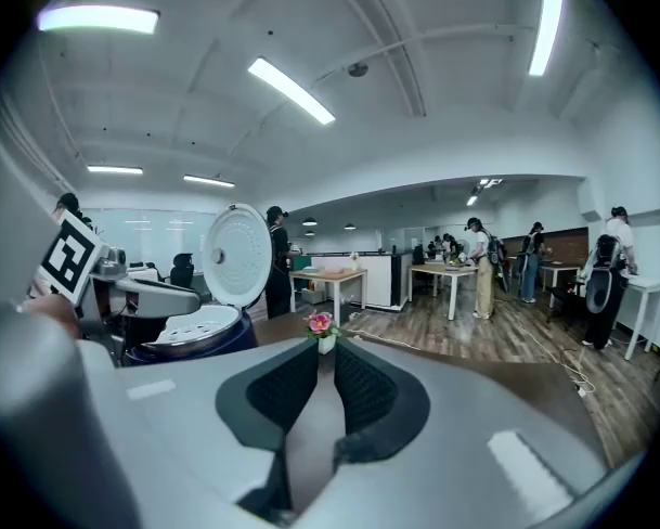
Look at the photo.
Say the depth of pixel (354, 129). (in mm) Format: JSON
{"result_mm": 2628}
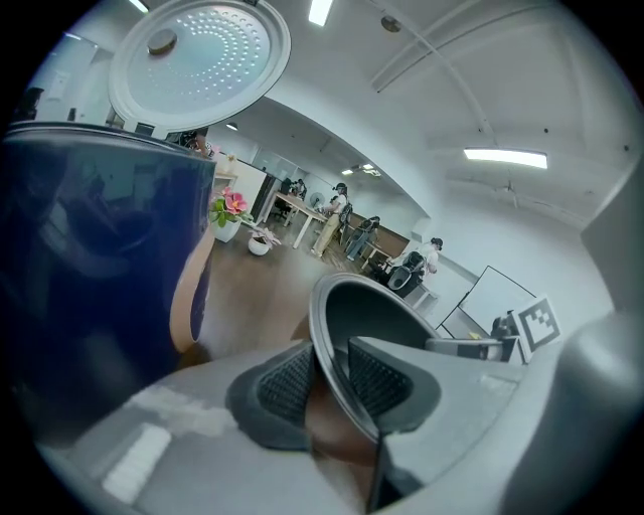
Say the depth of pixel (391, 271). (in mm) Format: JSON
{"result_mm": 3239}
